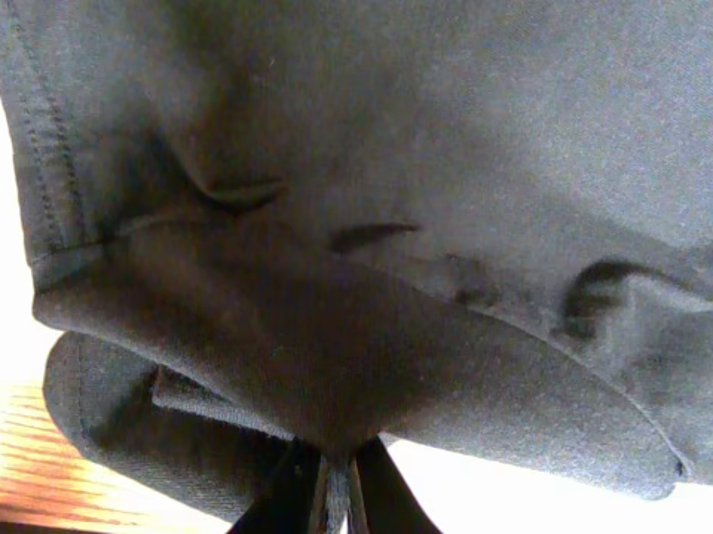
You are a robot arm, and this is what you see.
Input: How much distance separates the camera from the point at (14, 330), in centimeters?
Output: From where the picture was taken, the point at (14, 330) is about 16.7 cm away.
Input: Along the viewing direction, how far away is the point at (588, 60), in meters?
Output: Along the camera's viewing axis, the point at (588, 60) is 0.130 m out.
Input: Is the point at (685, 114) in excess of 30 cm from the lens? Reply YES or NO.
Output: NO
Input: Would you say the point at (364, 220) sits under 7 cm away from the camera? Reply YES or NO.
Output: NO
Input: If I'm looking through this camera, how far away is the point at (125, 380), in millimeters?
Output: The estimated depth of the point at (125, 380) from the camera is 152 mm.
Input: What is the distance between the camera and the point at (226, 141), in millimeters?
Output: Along the camera's viewing axis, the point at (226, 141) is 135 mm out.
